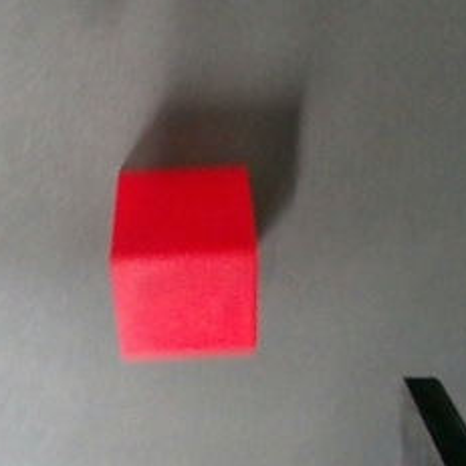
Q: Jaw opening for the red cube located at (186, 269)? Reply in plain English.
A: Close to 3.4 centimetres.
Q: What's the span of the red cube located at (186, 269) along its longest direction? Reply in plain English.
A: I make the red cube located at (186, 269) about 4.7 centimetres.
Q: Can you tell how far the red cube located at (186, 269) is from the camera? Reply in plain English.
A: The depth is 18.2 centimetres.
